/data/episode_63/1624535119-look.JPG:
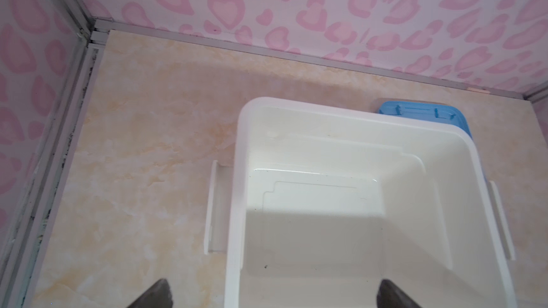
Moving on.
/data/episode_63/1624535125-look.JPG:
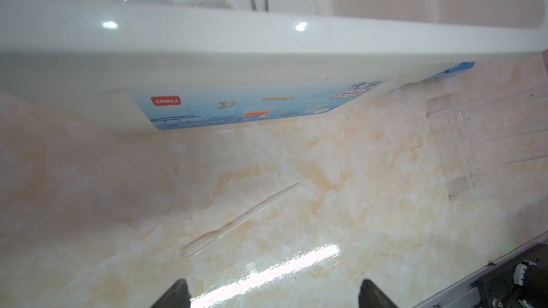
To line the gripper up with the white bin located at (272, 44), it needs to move 0.1 centimetres right.
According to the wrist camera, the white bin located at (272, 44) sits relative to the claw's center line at 9.0 centimetres up.
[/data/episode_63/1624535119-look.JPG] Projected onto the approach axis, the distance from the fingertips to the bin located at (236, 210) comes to 10.8 centimetres.
